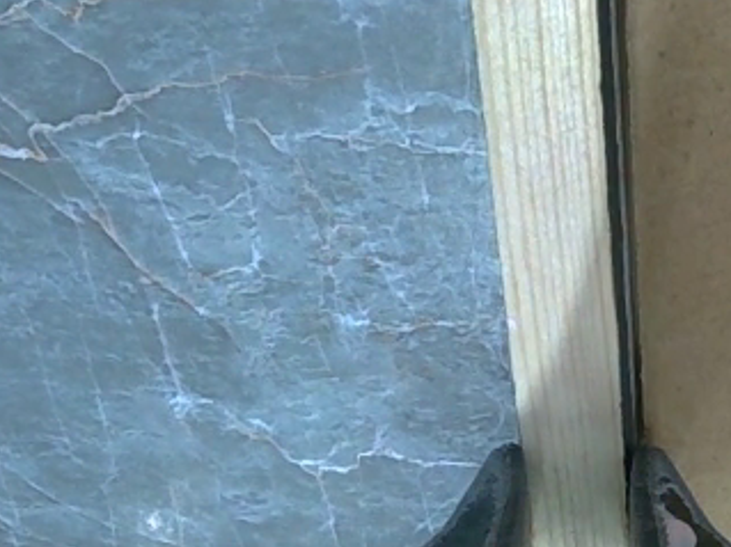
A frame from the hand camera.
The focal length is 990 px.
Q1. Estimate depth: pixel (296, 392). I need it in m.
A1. About 0.176 m

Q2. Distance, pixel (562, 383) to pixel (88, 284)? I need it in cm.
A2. About 8.5 cm

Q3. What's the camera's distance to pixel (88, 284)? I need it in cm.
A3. About 18.3 cm

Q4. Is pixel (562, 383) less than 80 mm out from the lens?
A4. No

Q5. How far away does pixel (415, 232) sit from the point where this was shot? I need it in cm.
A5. About 15.5 cm

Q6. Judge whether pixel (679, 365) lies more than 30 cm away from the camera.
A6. No

